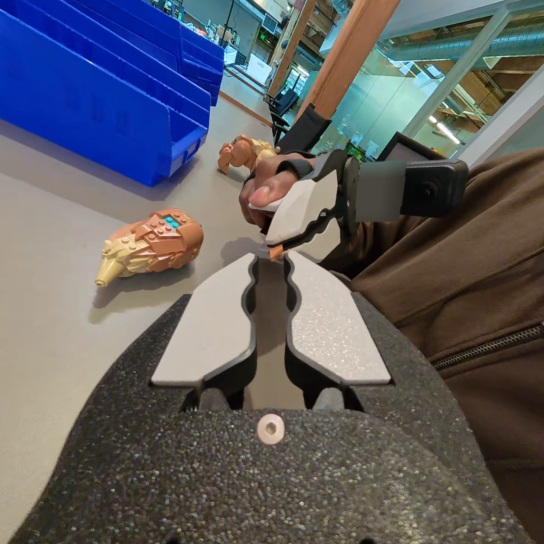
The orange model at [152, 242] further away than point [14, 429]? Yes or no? Yes
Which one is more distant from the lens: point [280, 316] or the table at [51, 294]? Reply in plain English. point [280, 316]
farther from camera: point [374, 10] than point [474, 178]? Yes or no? Yes
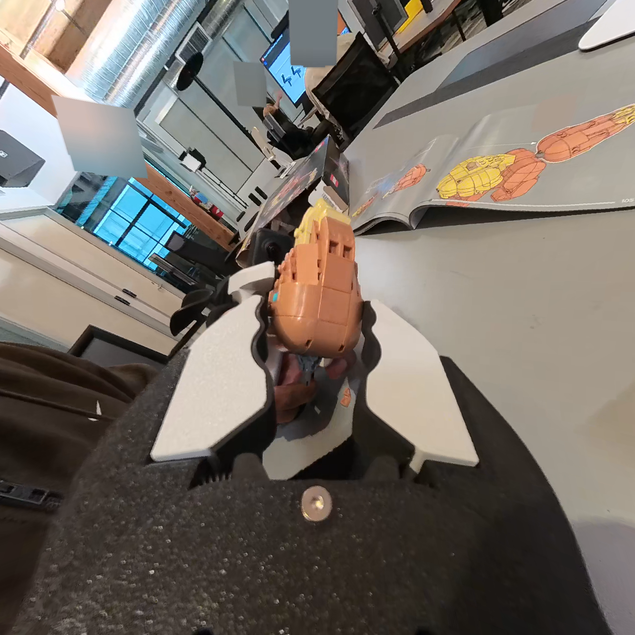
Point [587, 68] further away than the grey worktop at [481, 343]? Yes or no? Yes
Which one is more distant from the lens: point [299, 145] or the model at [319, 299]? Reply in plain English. point [299, 145]
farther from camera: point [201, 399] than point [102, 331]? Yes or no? No
